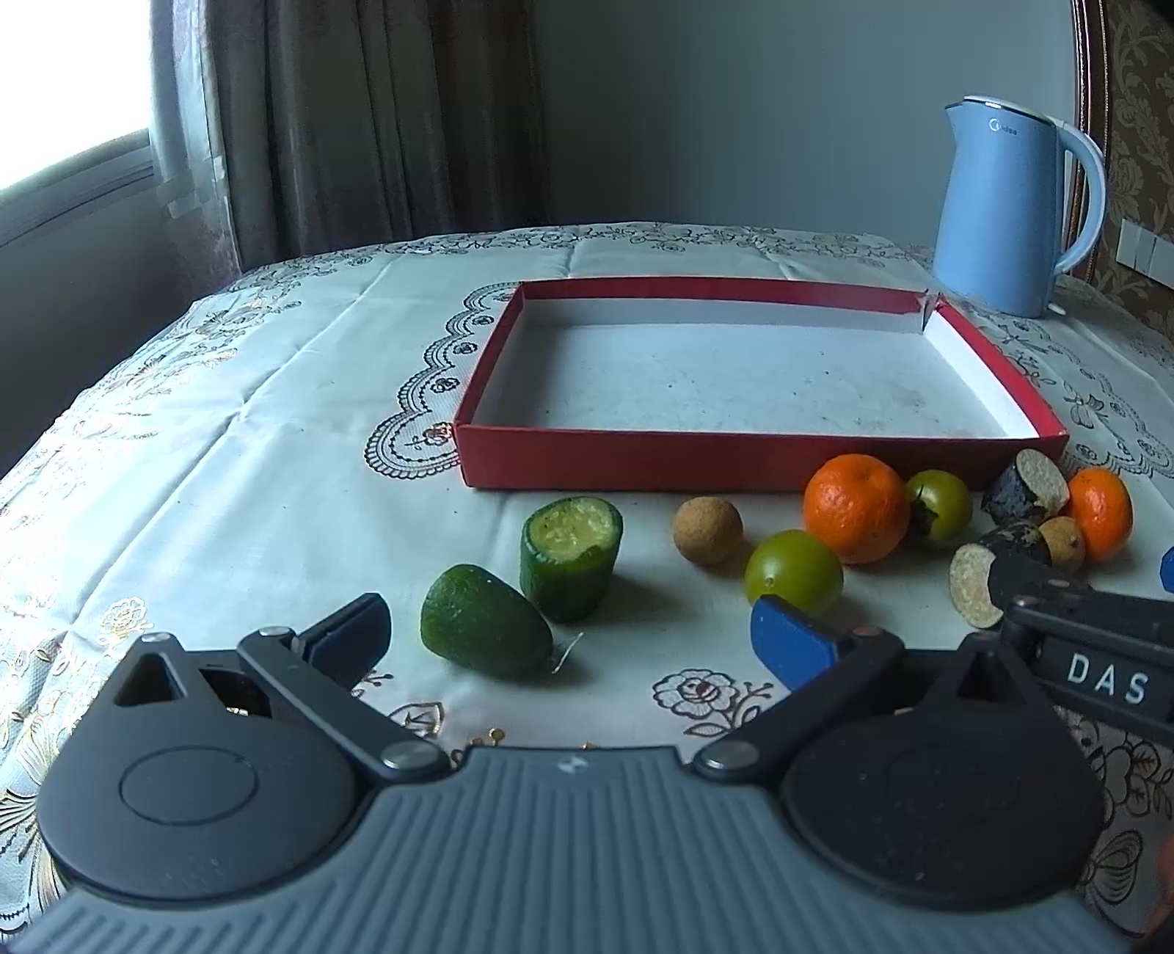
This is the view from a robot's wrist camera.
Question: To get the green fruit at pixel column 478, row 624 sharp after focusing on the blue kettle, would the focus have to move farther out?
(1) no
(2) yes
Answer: (1)

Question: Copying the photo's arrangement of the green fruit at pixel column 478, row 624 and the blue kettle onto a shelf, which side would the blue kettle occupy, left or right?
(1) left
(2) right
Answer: (2)

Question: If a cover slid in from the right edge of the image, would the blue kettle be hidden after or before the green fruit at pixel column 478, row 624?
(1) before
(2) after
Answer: (1)

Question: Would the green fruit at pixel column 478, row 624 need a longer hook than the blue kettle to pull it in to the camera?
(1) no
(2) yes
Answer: (1)

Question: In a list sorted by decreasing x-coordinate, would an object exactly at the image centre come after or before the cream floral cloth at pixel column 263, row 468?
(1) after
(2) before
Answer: (2)

